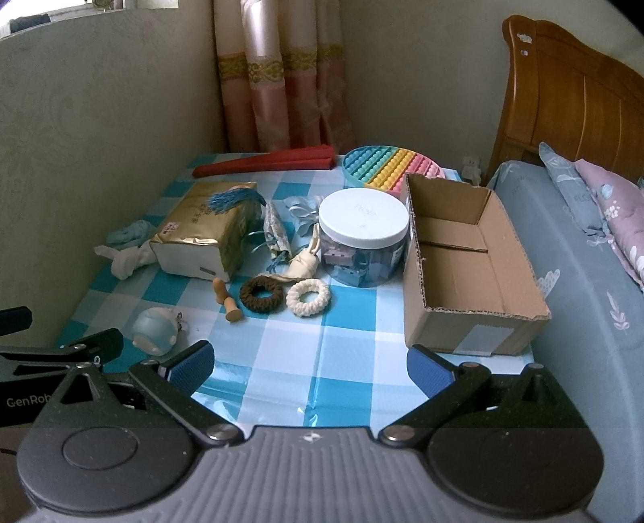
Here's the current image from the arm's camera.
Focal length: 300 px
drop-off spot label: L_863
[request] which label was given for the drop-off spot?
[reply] the drop-off spot is labelled L_863.
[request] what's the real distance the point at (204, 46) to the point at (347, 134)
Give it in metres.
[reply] 0.715 m
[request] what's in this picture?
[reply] a black gripper faces a table with a blue and white checked cover, holding hair ties, a clear jar and an empty cardboard box, with a bed to the right.
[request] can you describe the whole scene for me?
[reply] a table in the corner of a room is covered with a blue and white checked cloth and scattered with scrunchies, a gold box, a clear jar with a white lid, a rainbow-coloured round thing and an open cardboard box. a bed with blue bedding and a wooden headboard is on the right, and a pinkish curtain hangs at the back. the open black jaws of a gripper fill the bottom of the view.
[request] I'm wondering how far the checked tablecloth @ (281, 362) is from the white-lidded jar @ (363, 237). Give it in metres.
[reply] 0.142 m
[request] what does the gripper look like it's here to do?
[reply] it's probably about to tidy up or pick up the small items, though nothing is being held yet.
